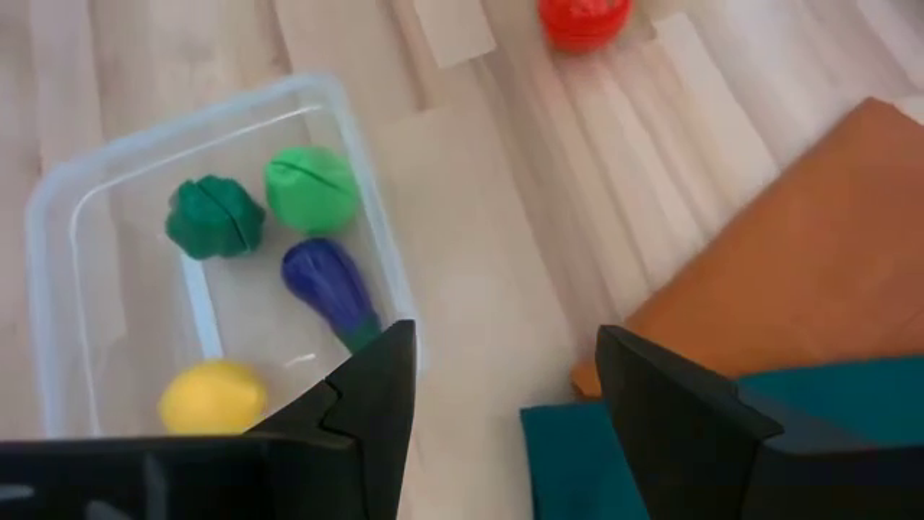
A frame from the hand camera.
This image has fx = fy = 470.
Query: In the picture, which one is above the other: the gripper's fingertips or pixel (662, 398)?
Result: The gripper's fingertips
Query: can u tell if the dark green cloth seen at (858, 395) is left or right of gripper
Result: Right
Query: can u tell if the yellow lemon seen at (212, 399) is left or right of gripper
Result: Left
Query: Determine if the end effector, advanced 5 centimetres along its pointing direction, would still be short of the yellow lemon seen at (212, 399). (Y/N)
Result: Y
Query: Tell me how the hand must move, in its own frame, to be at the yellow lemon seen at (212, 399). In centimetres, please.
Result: 12.8 centimetres to the left, 8.3 centimetres down, 9.1 centimetres forward
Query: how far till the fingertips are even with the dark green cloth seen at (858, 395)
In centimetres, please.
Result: About 8.7 centimetres
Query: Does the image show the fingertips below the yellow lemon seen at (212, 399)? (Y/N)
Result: N
